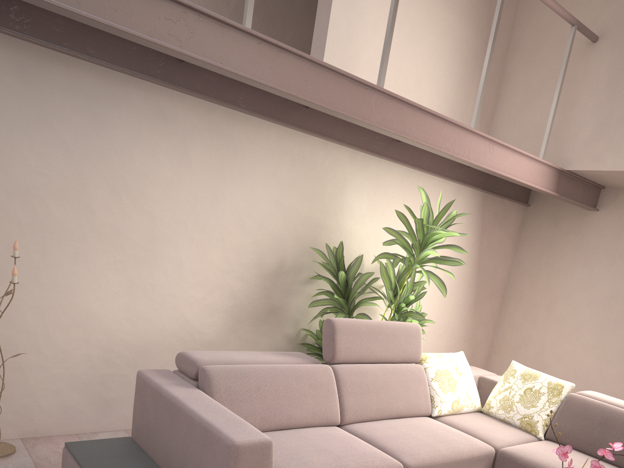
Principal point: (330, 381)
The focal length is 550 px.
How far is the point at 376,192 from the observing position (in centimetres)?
421

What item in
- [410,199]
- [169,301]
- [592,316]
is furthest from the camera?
[592,316]

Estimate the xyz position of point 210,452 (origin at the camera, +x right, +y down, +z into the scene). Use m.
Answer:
(-0.47, 0.28, 2.18)

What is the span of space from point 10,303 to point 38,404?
0.59m

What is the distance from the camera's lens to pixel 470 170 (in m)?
4.77

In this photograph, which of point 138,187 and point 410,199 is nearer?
point 138,187

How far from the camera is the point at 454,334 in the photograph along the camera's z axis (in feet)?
17.5

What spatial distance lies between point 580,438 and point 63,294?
10.3ft

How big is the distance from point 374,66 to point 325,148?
0.77m

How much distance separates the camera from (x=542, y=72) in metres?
4.55

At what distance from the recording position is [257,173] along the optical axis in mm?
3562

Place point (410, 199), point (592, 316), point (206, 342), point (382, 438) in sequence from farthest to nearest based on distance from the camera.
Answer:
1. point (592, 316)
2. point (410, 199)
3. point (206, 342)
4. point (382, 438)

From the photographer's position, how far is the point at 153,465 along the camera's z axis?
2.56 meters

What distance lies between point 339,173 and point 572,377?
287cm

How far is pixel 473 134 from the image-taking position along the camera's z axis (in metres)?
3.68

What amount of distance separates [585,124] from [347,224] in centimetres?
204

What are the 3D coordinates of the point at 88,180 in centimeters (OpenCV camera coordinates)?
(-130, -108, 296)

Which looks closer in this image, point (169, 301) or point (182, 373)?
point (182, 373)

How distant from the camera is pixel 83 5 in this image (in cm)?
214

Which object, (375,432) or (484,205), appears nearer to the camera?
(375,432)

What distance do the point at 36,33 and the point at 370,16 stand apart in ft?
7.40

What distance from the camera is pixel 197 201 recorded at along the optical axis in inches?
133

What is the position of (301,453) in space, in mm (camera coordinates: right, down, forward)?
(-134, 333, 2577)
